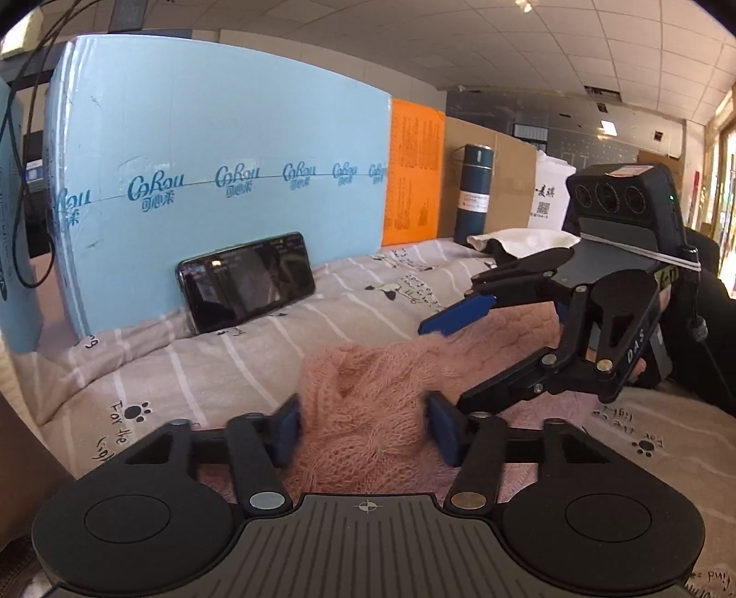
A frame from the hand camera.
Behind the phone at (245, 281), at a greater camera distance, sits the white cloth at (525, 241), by 27.0 centimetres.
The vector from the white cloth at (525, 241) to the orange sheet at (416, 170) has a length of 24.9 centimetres.
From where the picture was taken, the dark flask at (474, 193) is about 65.9 centimetres away.
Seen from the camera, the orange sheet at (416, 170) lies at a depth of 62.4 centimetres.
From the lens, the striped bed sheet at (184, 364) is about 22.2 centimetres away.
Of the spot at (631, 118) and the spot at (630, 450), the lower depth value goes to the spot at (630, 450).
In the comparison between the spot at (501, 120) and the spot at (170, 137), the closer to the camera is the spot at (170, 137).
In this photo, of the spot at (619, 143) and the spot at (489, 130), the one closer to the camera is the spot at (489, 130).
